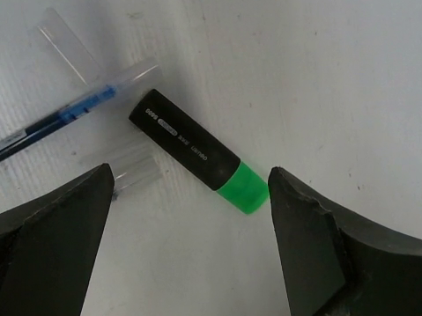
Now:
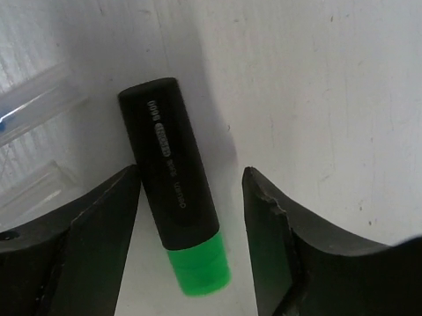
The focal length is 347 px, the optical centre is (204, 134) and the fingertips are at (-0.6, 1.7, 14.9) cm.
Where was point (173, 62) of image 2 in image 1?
[214, 59]
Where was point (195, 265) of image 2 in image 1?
[238, 190]
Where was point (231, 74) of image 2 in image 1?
[251, 68]
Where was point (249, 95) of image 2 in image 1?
[264, 83]
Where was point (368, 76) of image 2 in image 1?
[345, 72]
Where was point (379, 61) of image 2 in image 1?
[351, 62]
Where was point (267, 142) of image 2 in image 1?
[277, 117]
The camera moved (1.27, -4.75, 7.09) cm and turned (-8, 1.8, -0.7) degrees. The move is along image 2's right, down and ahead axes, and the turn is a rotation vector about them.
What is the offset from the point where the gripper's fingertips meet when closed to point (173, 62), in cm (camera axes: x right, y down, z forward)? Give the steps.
Same point in image 1: (214, 59)
Lens distortion: small
Corrected for the turn = (214, 59) rotated by (8, -1.8, 0.7) degrees = (205, 6)
Shift in y = 6 - 62 = -56 px
Pixels from centre = 6 - 134 = -128 px
Depth = (focal length * move down - pixels from centre * move ahead) / shift = (347 * (-4.75) - (-128) * 7.09) / (-56) = (-1648.25 - (-907.52)) / (-56) = -740.73 / (-56) = 13.2 cm
Right of the camera = (x - centre x) * depth / focal length = (173 - 204) * 13.2 / 347 = -1.2 cm
Down from the camera = (y - centre y) * depth / focal length = (62 - 134) * 13.2 / 347 = -2.7 cm
From the fingertips = (right, down, depth) - fingertips = (-1.2, -2.7, 13.2) - (-0.6, 1.7, 14.9) = (-0.6, -4.4, -1.7) cm
Between the fingers? no
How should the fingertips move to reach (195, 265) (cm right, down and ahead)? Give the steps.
Same point in image 1: (238, 190)
Lens distortion: small
Corrected for the turn = (238, 190) rotated by (8, -1.8, 0.7) degrees = (226, 141)
Shift in y = 141 - 265 = -124 px
Pixels from centre = 141 - 134 = 7 px
Depth = (focal length * move down - pixels from centre * move ahead) / shift = (347 * (-4.75) - 7 * 7.09) / (-124) = (-1648.25 - 49.63) / (-124) = -1697.88 / (-124) = 13.7 cm
Right of the camera = (x - centre x) * depth / focal length = (195 - 204) * 13.7 / 347 = -0.4 cm
Down from the camera = (y - centre y) * depth / focal length = (265 - 134) * 13.7 / 347 = 5.2 cm
From the fingertips = (right, down, depth) - fingertips = (-0.4, 5.2, 13.7) - (-0.6, 1.7, 14.9) = (0.2, 3.5, -1.2) cm
Between the fingers? maybe
